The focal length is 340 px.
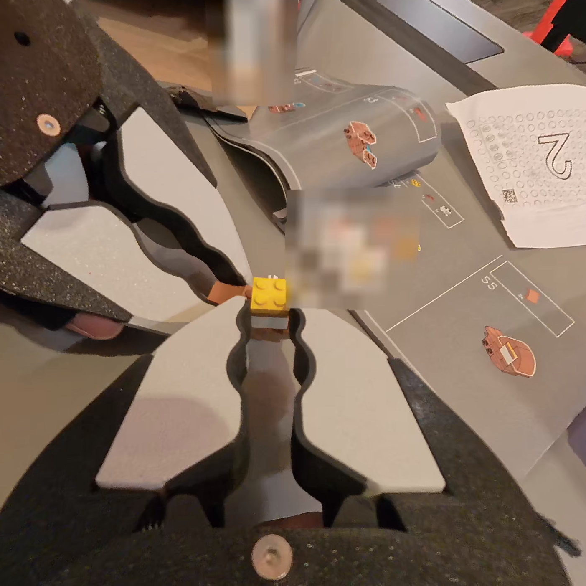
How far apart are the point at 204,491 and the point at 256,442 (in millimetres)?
90

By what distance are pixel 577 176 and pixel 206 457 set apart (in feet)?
1.233

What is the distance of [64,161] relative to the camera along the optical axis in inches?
4.77

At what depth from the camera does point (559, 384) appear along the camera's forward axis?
0.197 m

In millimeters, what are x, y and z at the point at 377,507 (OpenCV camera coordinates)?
(16, 41, 60)

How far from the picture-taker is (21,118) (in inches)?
3.85

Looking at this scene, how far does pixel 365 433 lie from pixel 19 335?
0.557 feet

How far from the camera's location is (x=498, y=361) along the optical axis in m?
0.197

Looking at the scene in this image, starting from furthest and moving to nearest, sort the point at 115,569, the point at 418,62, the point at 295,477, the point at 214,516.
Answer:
the point at 418,62 → the point at 214,516 → the point at 295,477 → the point at 115,569

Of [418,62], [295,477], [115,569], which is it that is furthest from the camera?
[418,62]

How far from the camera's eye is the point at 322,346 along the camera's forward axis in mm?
98

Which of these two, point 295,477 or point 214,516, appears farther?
point 214,516

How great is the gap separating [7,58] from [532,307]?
0.906ft

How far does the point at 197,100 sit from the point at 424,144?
16.2 centimetres

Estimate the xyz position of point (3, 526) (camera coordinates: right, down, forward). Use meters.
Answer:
(-0.048, 0.039, 0.049)

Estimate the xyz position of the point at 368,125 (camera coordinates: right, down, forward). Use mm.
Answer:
(46, -103, 229)

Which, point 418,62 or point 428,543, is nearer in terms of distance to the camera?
point 428,543

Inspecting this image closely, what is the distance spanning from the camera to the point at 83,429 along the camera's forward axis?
6.7 cm

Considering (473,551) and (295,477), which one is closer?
(473,551)

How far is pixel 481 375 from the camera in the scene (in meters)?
0.190

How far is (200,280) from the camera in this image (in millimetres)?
189

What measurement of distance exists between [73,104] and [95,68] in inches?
0.62

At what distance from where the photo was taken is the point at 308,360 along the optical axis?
3.72 inches
